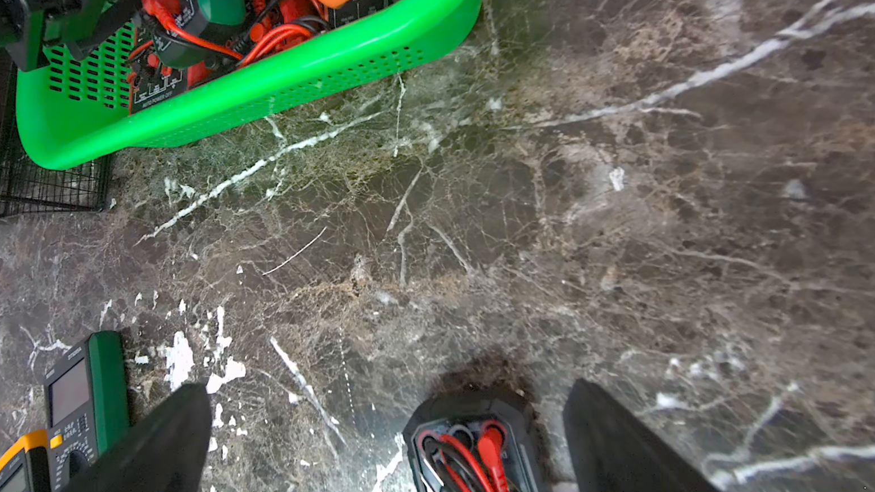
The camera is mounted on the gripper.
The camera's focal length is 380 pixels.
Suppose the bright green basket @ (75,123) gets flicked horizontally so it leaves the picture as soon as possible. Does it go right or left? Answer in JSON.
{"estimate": "left"}
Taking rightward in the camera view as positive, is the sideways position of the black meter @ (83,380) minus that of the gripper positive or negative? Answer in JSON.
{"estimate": "negative"}
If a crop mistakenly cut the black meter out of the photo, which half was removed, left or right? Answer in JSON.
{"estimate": "left"}
